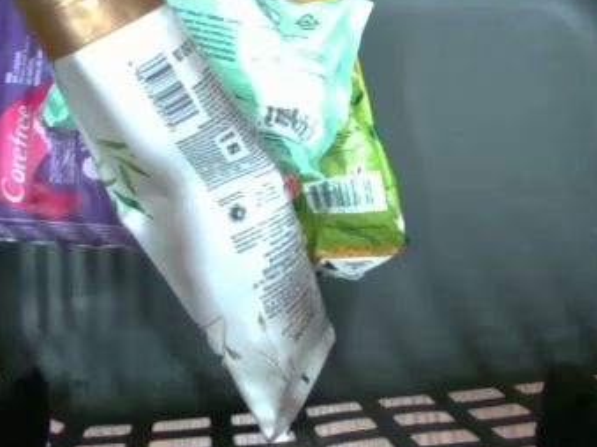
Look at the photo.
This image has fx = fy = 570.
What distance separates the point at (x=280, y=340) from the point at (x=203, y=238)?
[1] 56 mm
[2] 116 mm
[1] 56 mm

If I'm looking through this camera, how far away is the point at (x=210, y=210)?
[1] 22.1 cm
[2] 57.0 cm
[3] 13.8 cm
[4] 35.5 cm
[1] 22.1 cm

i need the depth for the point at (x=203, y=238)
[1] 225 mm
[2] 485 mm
[1] 225 mm

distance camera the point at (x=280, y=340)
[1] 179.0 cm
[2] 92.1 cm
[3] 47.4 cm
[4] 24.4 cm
[4] 24.4 cm

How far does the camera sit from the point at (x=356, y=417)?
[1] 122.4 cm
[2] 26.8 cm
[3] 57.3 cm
[2] 26.8 cm

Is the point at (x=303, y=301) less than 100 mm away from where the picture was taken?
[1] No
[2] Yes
[1] No

